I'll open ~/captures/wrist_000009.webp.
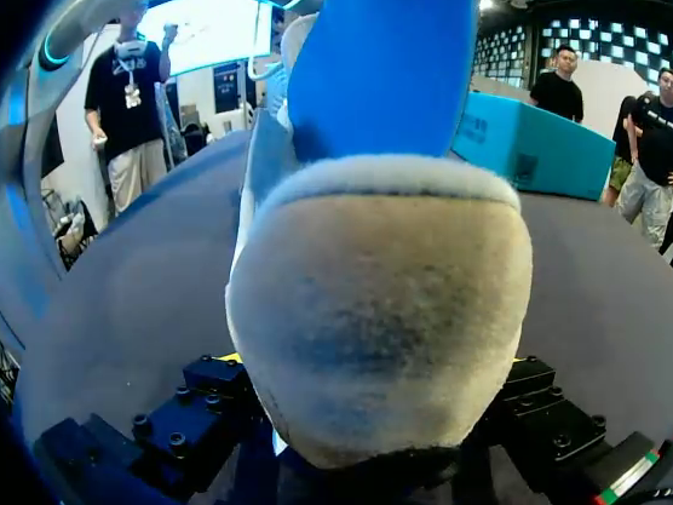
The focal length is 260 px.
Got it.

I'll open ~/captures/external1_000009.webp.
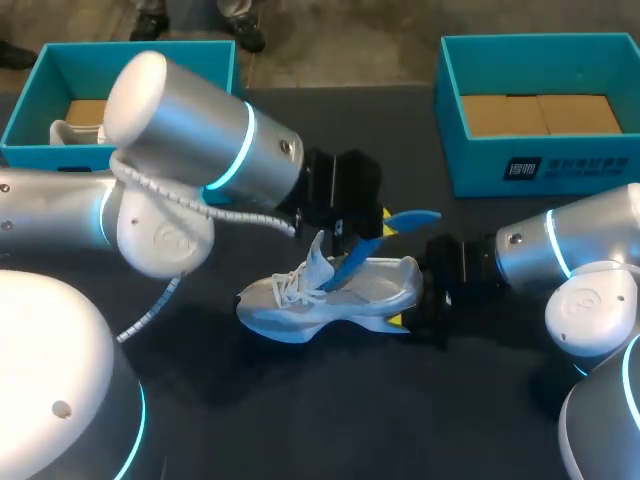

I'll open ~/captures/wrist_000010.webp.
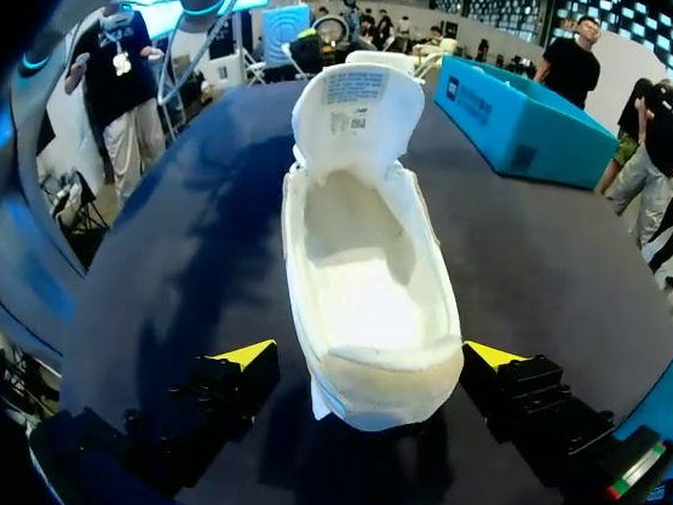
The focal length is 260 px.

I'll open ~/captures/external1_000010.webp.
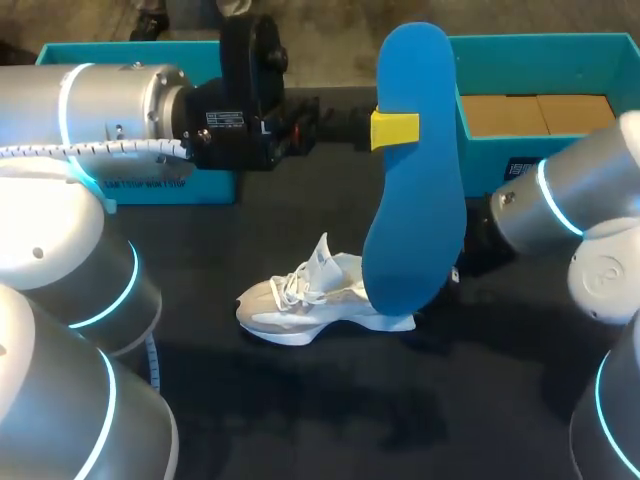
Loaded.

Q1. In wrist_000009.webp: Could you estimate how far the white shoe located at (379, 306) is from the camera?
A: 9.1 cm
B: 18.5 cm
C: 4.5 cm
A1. C

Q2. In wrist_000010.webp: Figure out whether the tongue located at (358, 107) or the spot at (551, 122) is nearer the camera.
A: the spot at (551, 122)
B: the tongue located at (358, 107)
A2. B

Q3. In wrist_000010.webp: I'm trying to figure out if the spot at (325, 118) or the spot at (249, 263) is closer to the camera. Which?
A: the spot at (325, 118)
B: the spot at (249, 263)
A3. A

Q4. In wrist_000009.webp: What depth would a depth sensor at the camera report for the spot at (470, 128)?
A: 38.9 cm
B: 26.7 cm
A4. A

